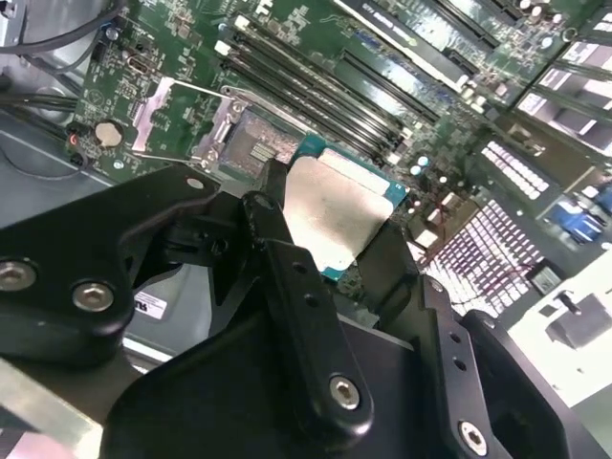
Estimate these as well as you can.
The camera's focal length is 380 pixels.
[request] I need to know which is nearer the camera, the spot at (609,340) or the spot at (172,85).
[reply] the spot at (609,340)
[request] The spot at (284,67) — depth? [metres]
[reply] 0.276 m
[request] Tell me the distance from the camera to the spot at (150,63). [metres]
[reply] 0.278 m
[request] Which one is less deep in the scene, the spot at (262,212) or the spot at (547,351)?
[reply] the spot at (262,212)
[request] what depth is the spot at (265,171) at
[metres]
[reply] 0.140 m
[request] Let me check the distance from the spot at (172,85) to the spot at (609,340). [metres]
[reply] 0.351 m
